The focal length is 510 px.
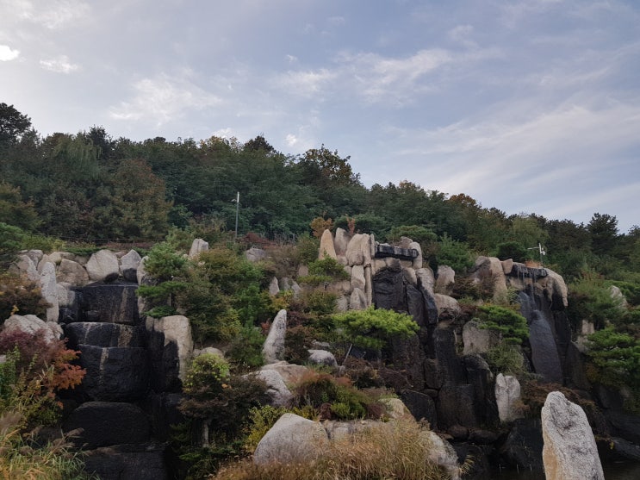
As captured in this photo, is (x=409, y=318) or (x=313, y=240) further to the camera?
(x=313, y=240)

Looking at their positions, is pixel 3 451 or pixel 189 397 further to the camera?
pixel 189 397

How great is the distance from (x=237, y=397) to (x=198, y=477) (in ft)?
5.66

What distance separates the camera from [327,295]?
734 inches

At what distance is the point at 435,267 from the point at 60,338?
53.6 feet

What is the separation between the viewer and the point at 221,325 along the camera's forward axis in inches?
611

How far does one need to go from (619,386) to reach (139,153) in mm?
28406

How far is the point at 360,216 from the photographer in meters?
29.2

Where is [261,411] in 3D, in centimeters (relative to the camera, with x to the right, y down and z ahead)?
(-126, 370, 1098)

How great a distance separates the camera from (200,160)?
34.7m

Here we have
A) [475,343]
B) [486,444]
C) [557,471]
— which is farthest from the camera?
[475,343]

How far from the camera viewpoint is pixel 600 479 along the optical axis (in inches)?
275

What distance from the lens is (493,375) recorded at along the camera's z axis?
60.6ft

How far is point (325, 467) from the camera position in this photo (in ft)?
27.5

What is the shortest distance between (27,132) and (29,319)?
67.3ft

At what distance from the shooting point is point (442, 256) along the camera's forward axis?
24641mm

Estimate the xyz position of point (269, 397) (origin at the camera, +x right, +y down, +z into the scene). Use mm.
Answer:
(-1145, 3552, 11477)

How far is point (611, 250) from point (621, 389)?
63.2ft

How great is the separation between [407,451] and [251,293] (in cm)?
962

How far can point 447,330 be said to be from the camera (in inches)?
778

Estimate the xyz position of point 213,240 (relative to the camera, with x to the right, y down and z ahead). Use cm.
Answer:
(-503, 4, 2400)

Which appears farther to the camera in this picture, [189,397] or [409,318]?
[409,318]

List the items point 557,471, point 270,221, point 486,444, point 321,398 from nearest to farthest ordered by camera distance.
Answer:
1. point 557,471
2. point 321,398
3. point 486,444
4. point 270,221
